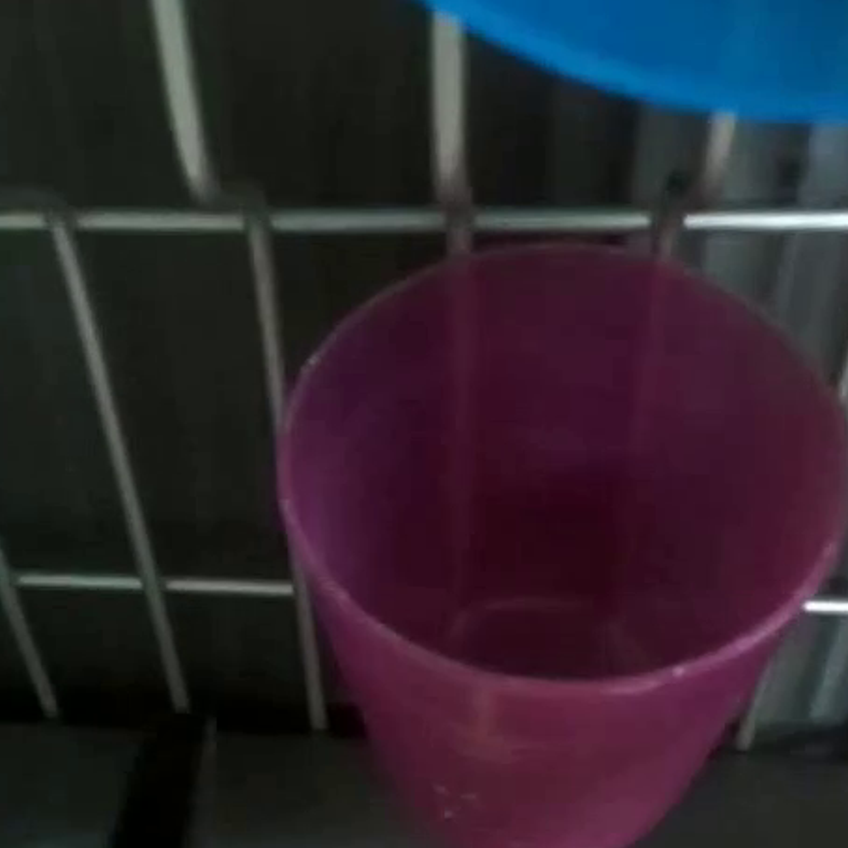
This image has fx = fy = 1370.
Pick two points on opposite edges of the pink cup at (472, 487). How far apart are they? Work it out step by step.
True span ≈ 7.6 cm
Edge pixels: (302, 371), (758, 683)
Span in pixels = √((758 - 302)² + (683 - 371)²) = 553 px
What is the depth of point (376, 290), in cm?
22.3
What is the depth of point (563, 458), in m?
0.23
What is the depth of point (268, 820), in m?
0.29
